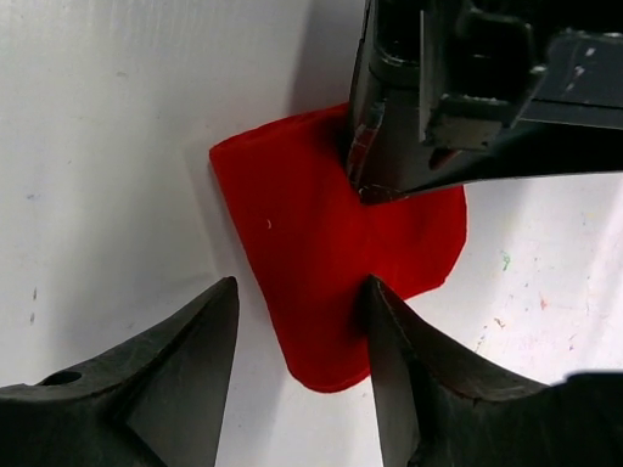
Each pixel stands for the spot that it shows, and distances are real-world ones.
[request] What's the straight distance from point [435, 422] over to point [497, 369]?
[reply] 2.4cm
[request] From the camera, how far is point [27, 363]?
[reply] 14.5cm
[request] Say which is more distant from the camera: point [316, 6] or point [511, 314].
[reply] Point [511, 314]
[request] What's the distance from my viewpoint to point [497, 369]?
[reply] 8.1cm
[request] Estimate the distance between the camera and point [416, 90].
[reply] 7.8cm
